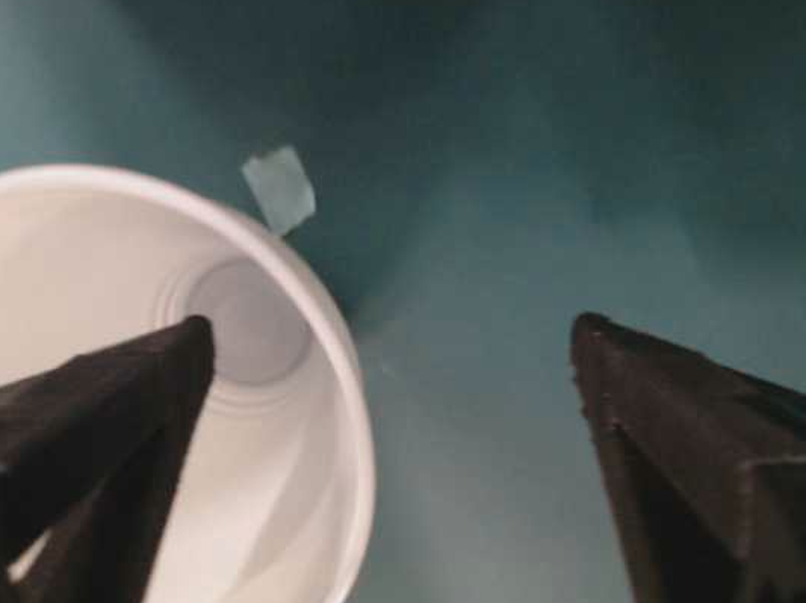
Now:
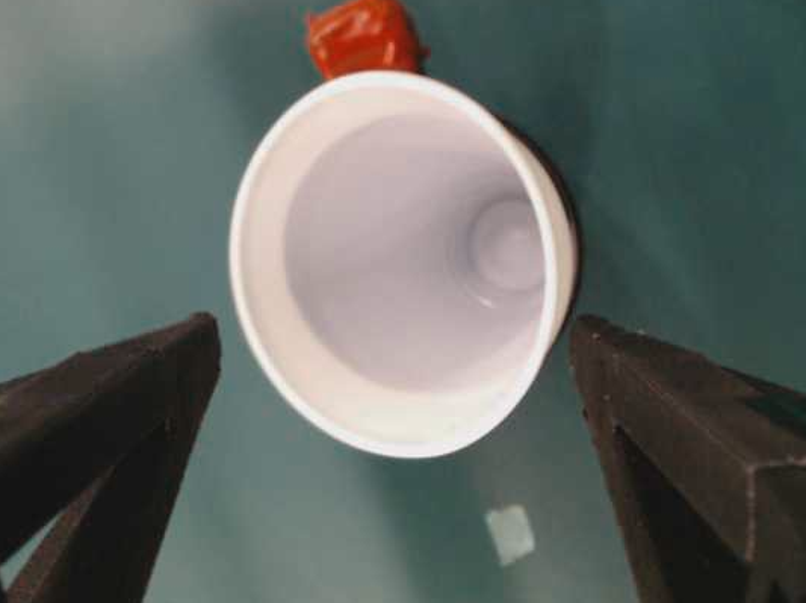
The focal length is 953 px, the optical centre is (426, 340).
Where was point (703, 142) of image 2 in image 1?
out of view
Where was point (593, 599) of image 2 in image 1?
[439, 267]
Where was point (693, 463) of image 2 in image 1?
on the gripper
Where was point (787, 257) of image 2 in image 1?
out of view
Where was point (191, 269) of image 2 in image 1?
out of view
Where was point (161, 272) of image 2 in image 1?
out of view
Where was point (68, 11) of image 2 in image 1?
out of view
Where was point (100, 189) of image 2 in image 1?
out of view
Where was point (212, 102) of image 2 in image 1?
out of view
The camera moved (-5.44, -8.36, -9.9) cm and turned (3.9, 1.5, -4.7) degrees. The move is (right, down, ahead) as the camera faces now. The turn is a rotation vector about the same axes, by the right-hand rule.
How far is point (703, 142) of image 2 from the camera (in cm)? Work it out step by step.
Same point in image 1: out of view, so can't triangulate
Estimated depth ≈ 27.1 cm
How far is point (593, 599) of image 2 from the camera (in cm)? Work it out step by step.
Same point in image 1: (439, 267)
Lens distortion: small
With the camera's turn undone = (439, 267) rotated by (-3.9, -1.5, 4.7) degrees = (417, 332)
Parallax in y = 332 - 599 = -267 px
Pixels from centre = 332 - 340 = -8 px
Depth = (focal length × move down - pixels from centre × move ahead) / parallax = (953 × (-8.36) - (-8) × (-9.9)) / (-267) = (-7967.08 - 79.2) / (-267) = -8046.28 / (-267) = 30.1 cm
